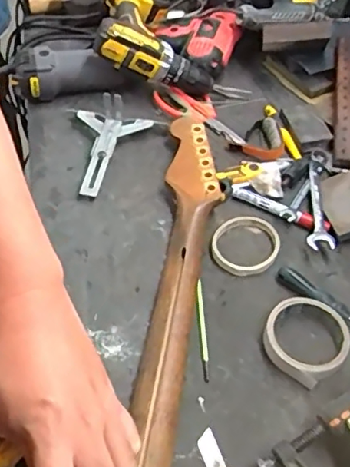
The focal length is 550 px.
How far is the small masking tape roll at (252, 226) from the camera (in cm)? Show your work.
Edge pixels: (209, 245), (280, 245)
Physical span: about 9.0 cm
Apparent span = 280 - 209 = 71 px
Depth = focal length * physical span / apparent span = 550 * 9.0 / 71 = 69.7 cm
